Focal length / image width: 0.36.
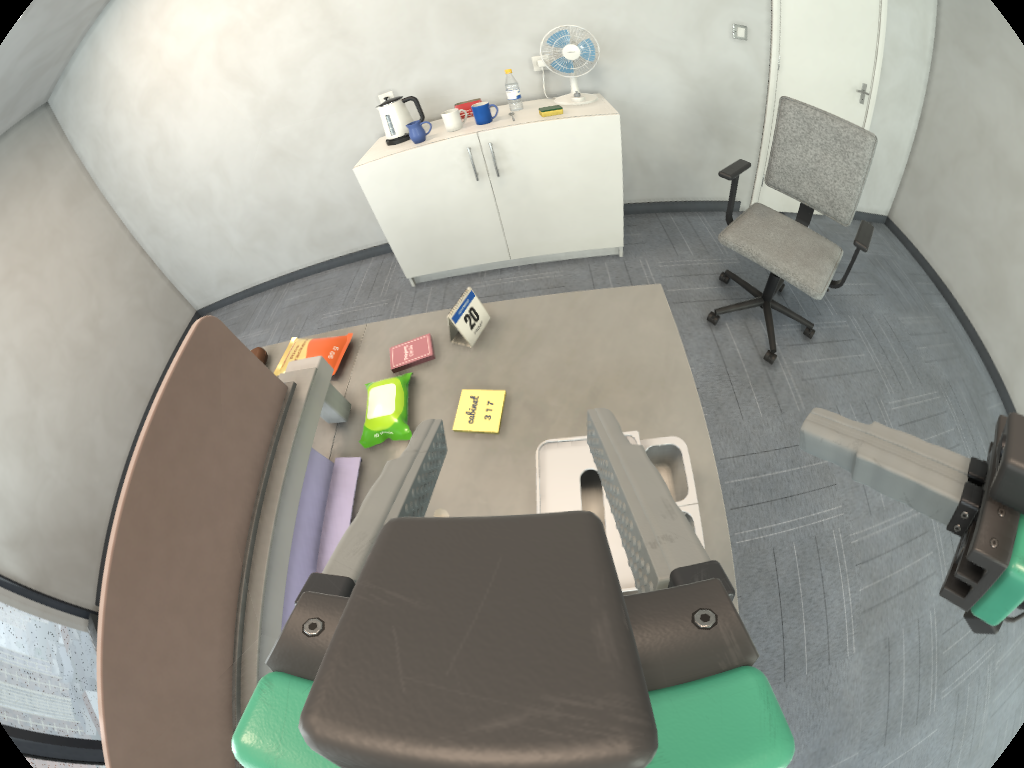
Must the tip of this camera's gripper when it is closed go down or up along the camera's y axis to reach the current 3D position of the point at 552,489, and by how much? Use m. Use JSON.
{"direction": "down", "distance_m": 0.096}

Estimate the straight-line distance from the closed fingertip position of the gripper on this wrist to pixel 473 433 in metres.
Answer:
0.423

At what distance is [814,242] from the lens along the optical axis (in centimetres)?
106.2

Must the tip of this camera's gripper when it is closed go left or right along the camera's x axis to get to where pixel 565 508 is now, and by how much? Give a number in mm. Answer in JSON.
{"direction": "right", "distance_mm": 56}

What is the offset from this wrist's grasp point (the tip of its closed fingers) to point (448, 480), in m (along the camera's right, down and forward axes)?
(-0.098, 0.125, 0.377)

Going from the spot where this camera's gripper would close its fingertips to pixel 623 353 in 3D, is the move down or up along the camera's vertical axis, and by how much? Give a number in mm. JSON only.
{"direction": "up", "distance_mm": 73}

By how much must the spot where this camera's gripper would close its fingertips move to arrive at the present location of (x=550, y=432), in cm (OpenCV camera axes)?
(5.7, 5.2, 39.0)

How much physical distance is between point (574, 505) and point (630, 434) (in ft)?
0.343

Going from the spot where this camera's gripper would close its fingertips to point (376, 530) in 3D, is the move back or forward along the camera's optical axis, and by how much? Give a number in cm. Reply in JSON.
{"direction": "back", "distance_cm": 7.6}

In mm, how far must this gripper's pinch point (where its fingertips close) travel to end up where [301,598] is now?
121

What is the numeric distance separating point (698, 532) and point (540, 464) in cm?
20.1

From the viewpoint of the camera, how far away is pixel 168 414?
288mm

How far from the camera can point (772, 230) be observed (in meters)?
1.128

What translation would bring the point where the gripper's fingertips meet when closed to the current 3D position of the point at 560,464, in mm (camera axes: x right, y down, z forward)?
(54, 70, 245)

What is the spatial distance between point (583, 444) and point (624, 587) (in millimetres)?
169

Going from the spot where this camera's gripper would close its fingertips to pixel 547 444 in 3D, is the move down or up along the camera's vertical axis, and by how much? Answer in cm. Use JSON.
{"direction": "down", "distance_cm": 5.0}

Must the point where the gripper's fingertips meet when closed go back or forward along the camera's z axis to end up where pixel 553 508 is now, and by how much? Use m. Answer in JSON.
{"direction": "forward", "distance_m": 0.218}

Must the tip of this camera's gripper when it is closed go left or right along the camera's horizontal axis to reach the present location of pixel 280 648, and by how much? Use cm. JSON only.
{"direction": "left", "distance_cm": 4.2}

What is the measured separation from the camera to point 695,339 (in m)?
1.480

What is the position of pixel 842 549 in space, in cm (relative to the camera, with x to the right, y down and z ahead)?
(119.2, 59.7, 85.9)
